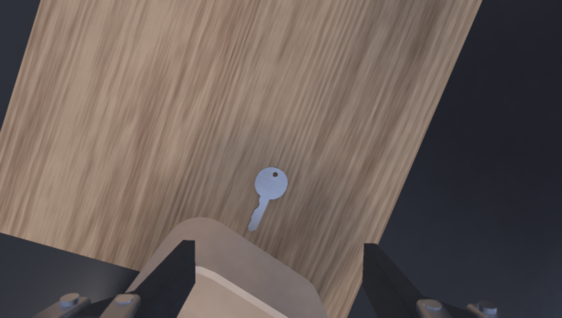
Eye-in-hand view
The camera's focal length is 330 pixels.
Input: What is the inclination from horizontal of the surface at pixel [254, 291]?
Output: 90 deg
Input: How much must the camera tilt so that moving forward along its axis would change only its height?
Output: 12 deg
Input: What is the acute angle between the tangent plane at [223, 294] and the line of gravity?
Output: 90 deg
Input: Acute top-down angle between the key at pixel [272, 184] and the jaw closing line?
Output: 76 deg
